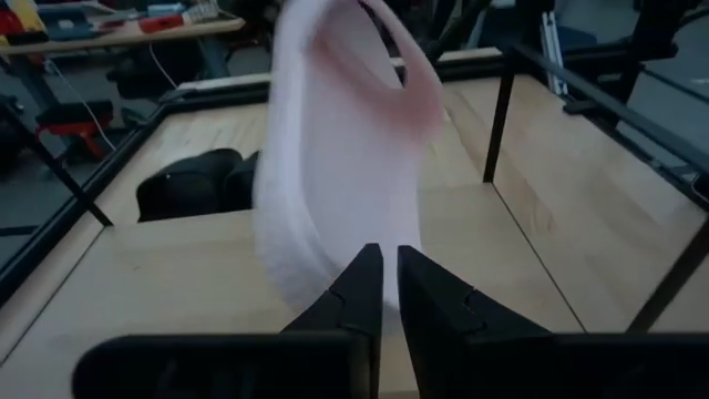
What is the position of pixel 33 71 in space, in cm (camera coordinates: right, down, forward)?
(-218.3, -88.8, 240.1)

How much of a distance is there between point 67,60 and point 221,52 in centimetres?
192.0

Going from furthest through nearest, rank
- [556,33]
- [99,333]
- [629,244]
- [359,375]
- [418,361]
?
[556,33]
[629,244]
[99,333]
[418,361]
[359,375]

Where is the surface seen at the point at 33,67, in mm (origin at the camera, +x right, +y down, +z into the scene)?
(-2180, -917, 2398)

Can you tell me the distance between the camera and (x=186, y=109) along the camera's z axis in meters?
0.726

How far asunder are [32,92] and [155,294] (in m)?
3.119

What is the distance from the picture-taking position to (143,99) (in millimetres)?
2488

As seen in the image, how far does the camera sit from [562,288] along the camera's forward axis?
0.314m

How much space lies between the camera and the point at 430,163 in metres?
0.489

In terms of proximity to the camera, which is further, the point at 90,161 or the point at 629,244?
the point at 90,161

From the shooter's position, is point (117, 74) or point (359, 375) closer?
point (359, 375)

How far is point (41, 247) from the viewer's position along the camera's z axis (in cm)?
41.6

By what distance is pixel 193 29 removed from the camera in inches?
72.95

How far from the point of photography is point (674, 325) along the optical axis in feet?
0.911

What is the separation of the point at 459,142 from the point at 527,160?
9.8 cm

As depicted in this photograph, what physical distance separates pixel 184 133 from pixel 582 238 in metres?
0.631

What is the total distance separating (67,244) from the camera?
1.408 feet

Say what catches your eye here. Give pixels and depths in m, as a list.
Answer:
- black slide (194, 183): 0.401 m
